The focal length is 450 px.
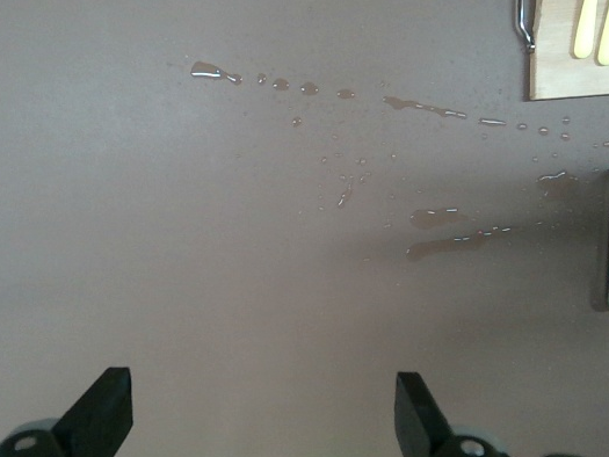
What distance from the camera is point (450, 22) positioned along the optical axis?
56.3 centimetres

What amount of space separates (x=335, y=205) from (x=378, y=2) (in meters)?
0.259

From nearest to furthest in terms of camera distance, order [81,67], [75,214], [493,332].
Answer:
[81,67] → [75,214] → [493,332]

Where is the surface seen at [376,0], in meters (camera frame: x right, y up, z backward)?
(0.088, 0.282, -0.554)

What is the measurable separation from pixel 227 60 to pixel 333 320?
376mm

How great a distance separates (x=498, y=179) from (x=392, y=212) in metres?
0.148

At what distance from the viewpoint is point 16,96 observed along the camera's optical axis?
21.92 inches

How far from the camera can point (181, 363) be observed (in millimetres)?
643

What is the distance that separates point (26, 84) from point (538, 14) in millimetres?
645

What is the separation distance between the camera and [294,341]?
64.4cm

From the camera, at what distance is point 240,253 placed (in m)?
0.614

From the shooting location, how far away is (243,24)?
552mm

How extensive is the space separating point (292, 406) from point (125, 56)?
21.02 inches

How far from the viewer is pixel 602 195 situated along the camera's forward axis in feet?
2.028

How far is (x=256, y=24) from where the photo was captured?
1.815ft

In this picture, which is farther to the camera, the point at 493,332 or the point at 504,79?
the point at 493,332

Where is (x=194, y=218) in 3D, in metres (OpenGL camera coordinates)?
(-0.149, 0.013, -0.601)

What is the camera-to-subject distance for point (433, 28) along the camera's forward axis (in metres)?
0.563

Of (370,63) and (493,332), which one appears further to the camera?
(493,332)

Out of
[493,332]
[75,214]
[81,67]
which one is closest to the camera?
[81,67]

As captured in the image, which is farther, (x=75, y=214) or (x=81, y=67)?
(x=75, y=214)

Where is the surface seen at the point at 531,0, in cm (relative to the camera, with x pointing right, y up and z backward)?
(28.0, 28.1, -55.6)

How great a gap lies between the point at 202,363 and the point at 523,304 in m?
0.468
